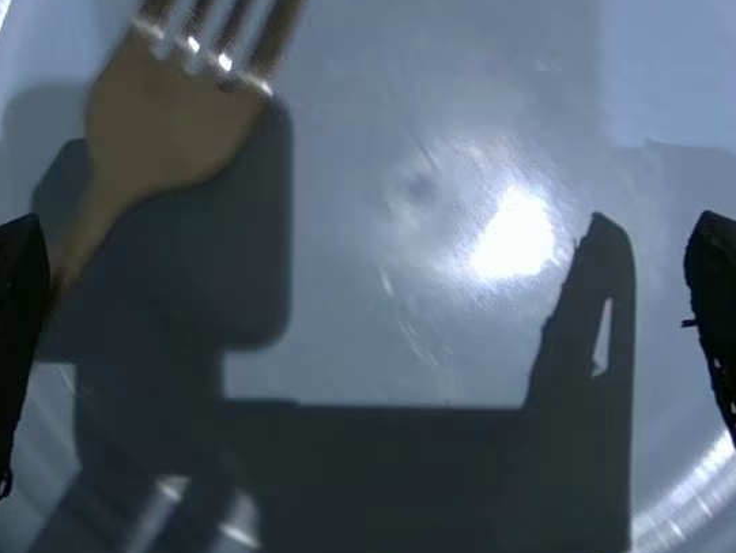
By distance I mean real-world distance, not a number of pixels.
[INFO] the spot at (504,537) ↔ the spot at (271,403) distance: 4.6 centimetres
[INFO] the spot at (687,48) / the spot at (178,57) distance: 8.6 centimetres
[INFO] true distance the spot at (648,194) to the silver fork at (204,53): 8.0 centimetres
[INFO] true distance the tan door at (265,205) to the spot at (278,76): not in view
